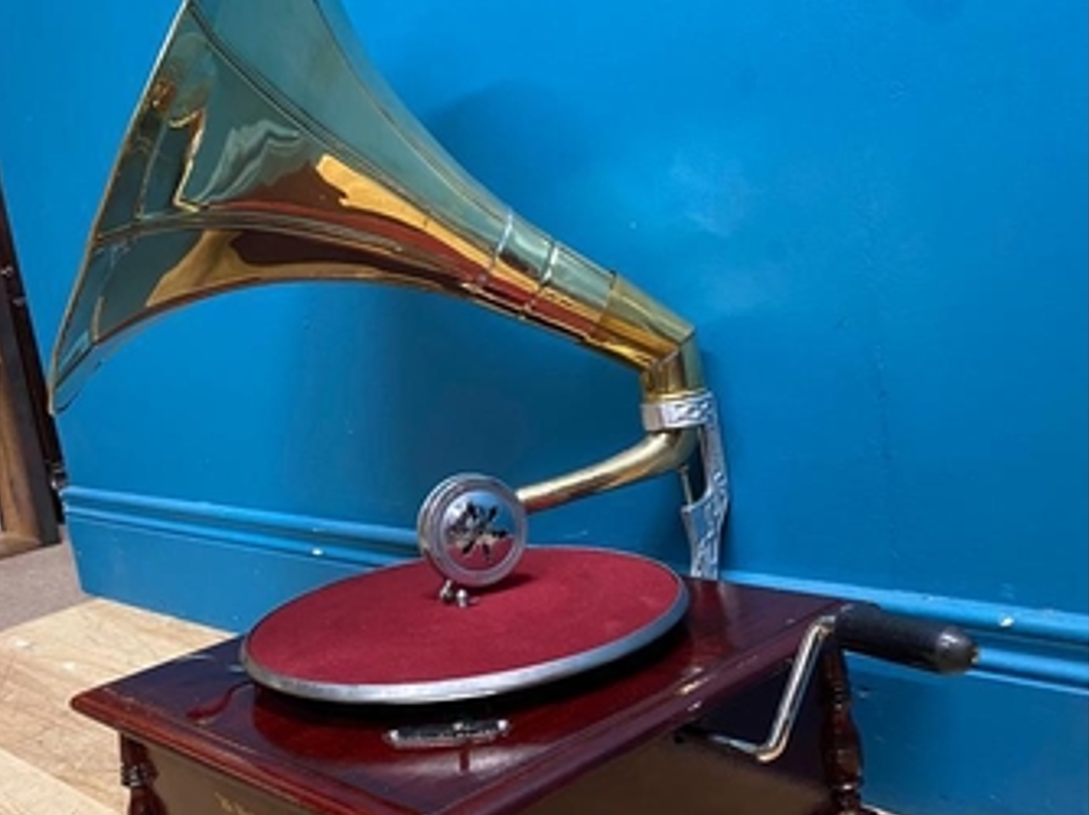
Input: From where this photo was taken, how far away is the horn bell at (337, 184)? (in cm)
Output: 116.5 cm
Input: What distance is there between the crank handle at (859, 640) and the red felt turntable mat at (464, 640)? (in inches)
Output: 8.8 in
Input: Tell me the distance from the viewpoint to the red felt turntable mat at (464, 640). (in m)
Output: 1.056 m
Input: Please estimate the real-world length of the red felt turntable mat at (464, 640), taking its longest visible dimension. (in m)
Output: 0.257 m
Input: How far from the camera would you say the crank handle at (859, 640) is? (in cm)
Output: 105.0 cm
